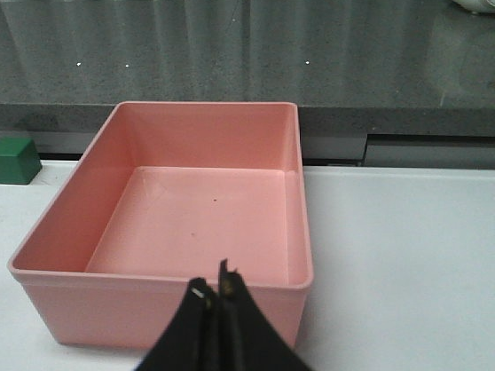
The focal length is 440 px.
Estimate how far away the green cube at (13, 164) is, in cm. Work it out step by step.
Physical size ≈ 6.7 cm
Endpoints: (13, 138), (13, 184)
Size in pixels = 184 - 138 = 46 px
Distance = focal length * physical size / size in pixels = 440 * 6.7 / 46 = 64.1 cm
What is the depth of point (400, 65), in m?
0.691
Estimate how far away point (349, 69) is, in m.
0.686
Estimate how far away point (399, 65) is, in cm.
69.1
